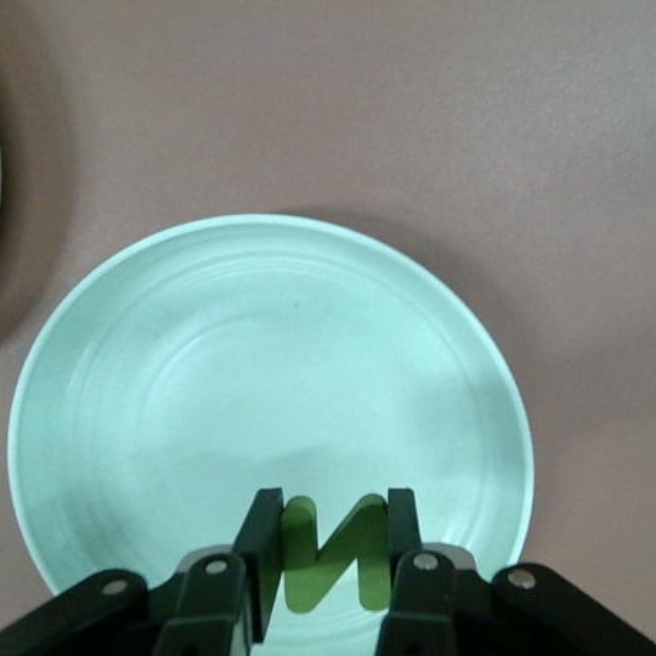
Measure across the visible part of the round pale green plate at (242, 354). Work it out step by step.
True size ≈ 18.7 cm
Edges: (14, 408), (518, 389)
Size in the image = √((518 - 14)² + (408 - 389)²) = 504 px
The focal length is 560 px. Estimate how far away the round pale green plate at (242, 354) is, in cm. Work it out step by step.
Depth = focal length × true size / size in the image = 560 × 18.7 / 504 = 20.8 cm
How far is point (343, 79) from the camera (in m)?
0.210
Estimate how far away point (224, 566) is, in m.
0.115
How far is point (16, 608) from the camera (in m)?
0.253
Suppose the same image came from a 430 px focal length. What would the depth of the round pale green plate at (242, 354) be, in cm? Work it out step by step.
Depth = focal length × true size / size in the image = 430 × 18.7 / 504 = 16.0 cm
